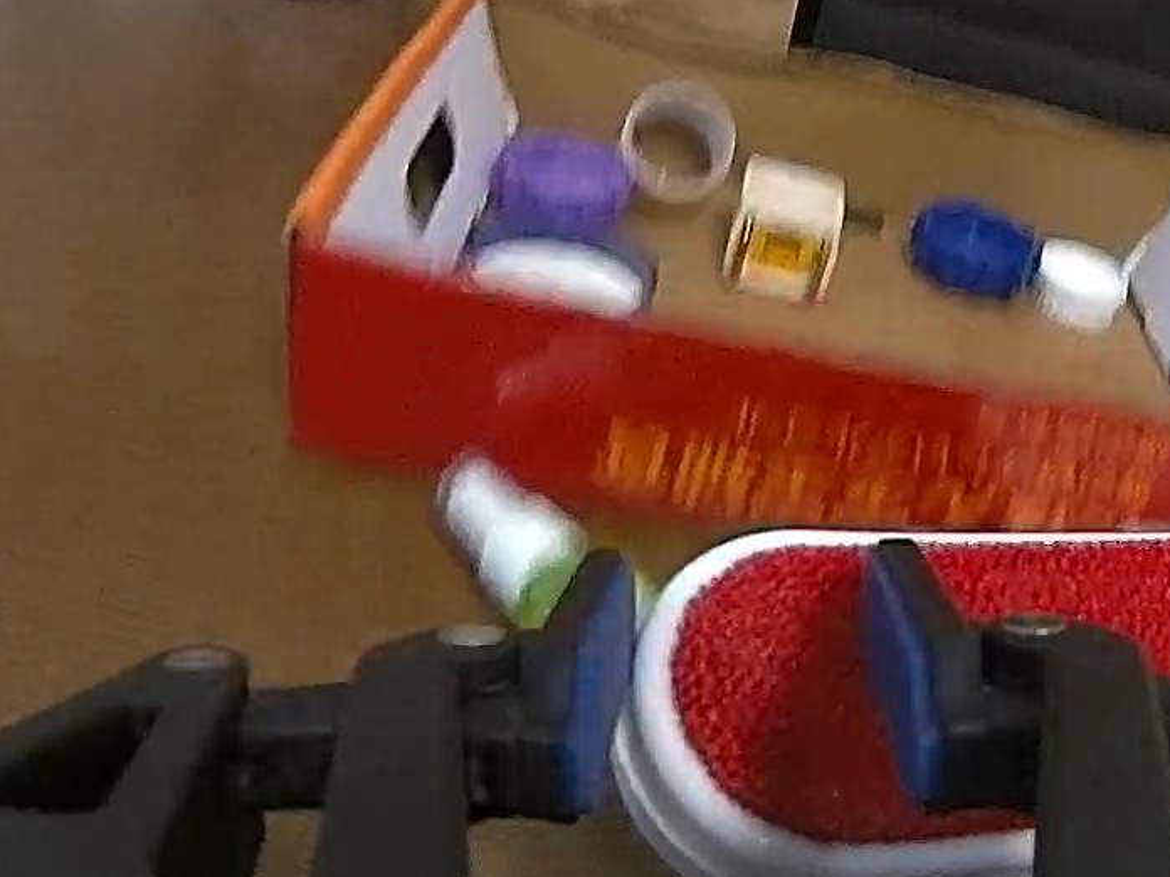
- To give the purple jar more sideways clearance from the blue bottle @ 975,246, which way should the purple jar be slid in the image, left or right?
1) left 2) right
- 1) left
- With x growing to the right, is centre_x minus the blue bottle @ 975,246's x less than zero?
1) no 2) yes
- 2) yes
- Using a depth slice that isolates whichever of the tape roll and the small white bottle @ 513,536 is nearer, would the slice contain the small white bottle @ 513,536?
1) yes 2) no
- 1) yes
- If this photo were converted to a disparity image with closer points shown lighter, which would be lighter, the purple jar or the small white bottle @ 513,536?
1) the small white bottle 2) the purple jar
- 1) the small white bottle
